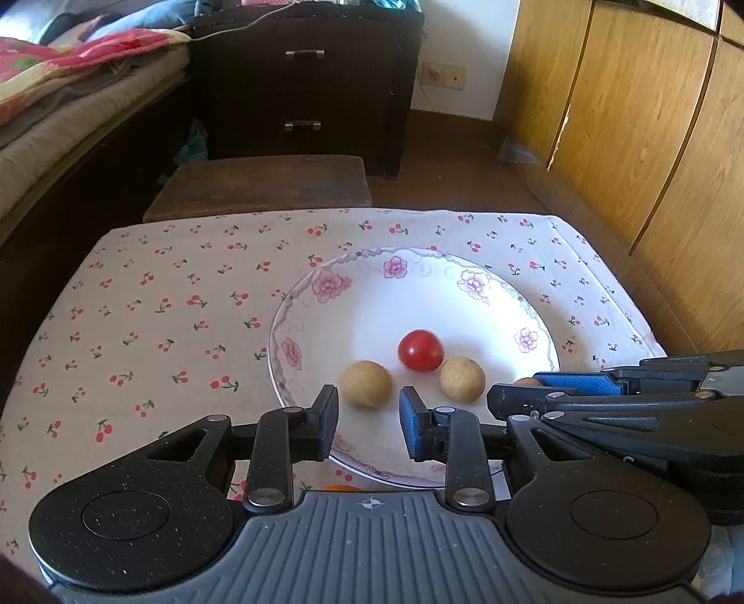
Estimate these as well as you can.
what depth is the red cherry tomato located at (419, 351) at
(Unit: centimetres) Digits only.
20.9

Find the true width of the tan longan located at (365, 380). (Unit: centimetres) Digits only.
3.1

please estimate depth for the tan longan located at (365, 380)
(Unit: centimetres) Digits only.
19.4

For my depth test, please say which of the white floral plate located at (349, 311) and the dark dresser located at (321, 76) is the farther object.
dark dresser

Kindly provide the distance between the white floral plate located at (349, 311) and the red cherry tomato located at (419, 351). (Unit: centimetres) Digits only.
6.4

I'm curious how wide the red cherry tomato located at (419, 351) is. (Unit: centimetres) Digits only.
2.8

